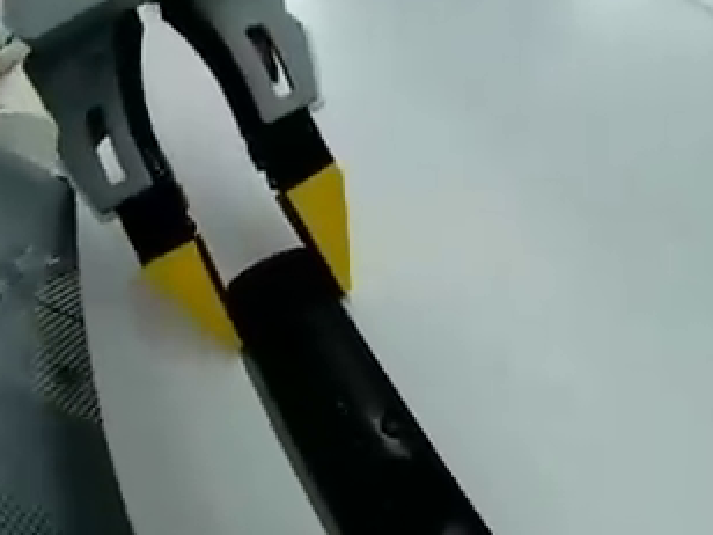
closest between the wide white tabletop at pixel (711, 258) and the remote at pixel (364, 420) ... remote
closest between the spot at (366, 114) and the spot at (591, 202) ... spot at (591, 202)
closest between the spot at (644, 441) and the spot at (68, 297) ... spot at (644, 441)
closest between the spot at (538, 56) and the spot at (79, 72) ... spot at (79, 72)
the spot at (589, 457) depth estimate (centimeters) ... 13.8
Euclidean distance the wide white tabletop at pixel (711, 258) to the remote at pixel (364, 420) (centimeters) ... 16.7
